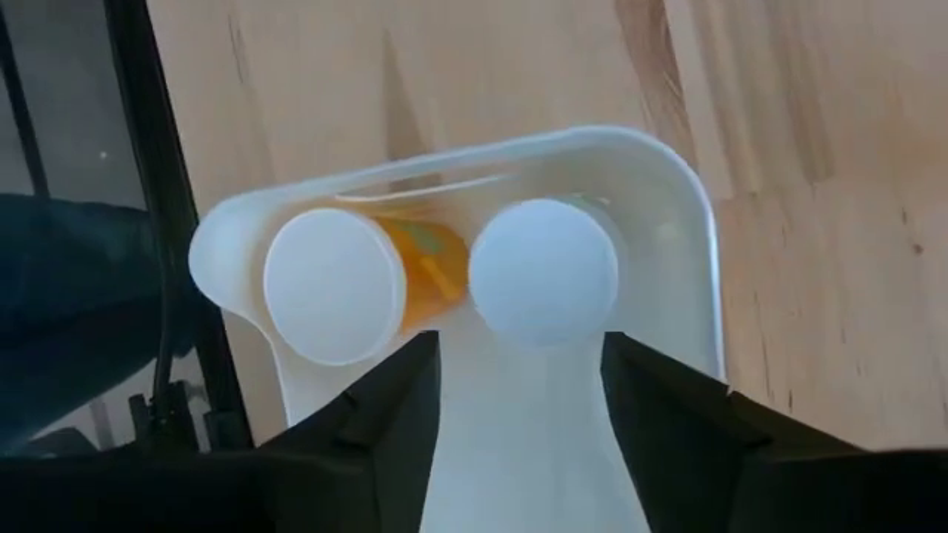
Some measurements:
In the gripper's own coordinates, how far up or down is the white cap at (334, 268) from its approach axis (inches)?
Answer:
0.3 up
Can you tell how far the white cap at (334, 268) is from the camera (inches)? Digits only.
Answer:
5.3
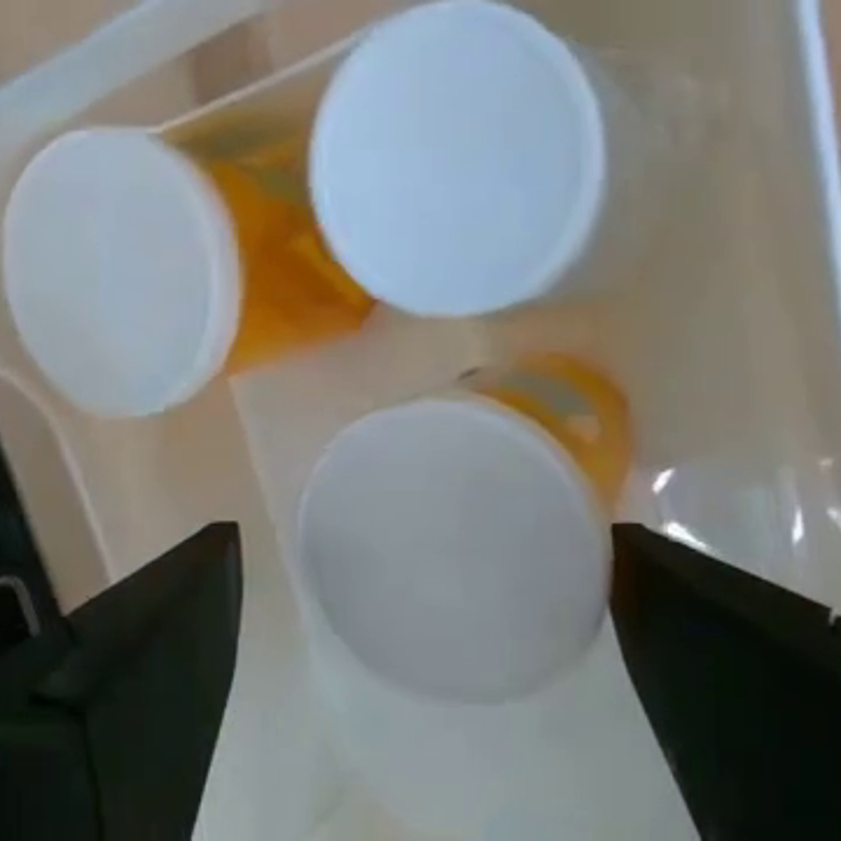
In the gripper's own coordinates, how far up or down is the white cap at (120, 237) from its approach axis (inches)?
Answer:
1.6 up
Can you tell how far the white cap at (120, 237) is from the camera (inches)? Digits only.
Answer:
4.6
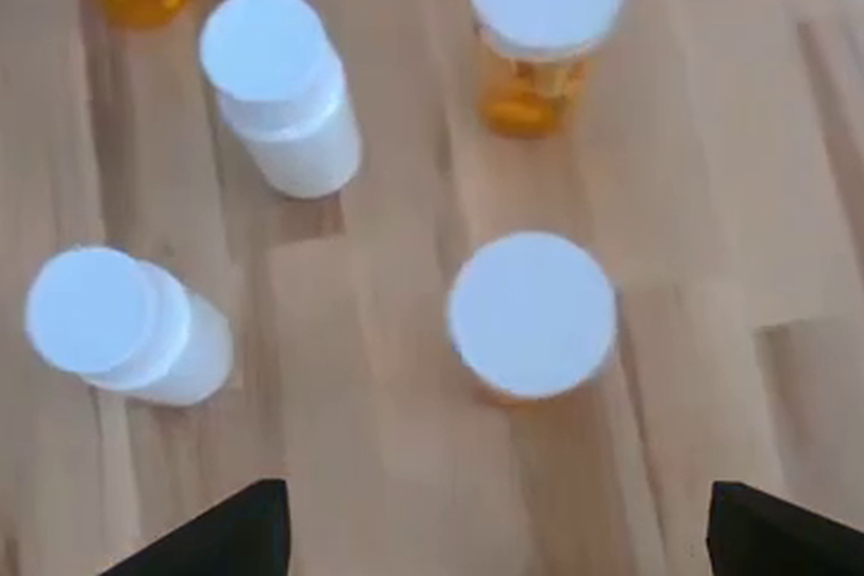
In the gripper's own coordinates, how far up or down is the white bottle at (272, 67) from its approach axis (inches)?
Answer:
2.4 up
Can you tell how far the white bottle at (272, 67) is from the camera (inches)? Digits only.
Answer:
8.5
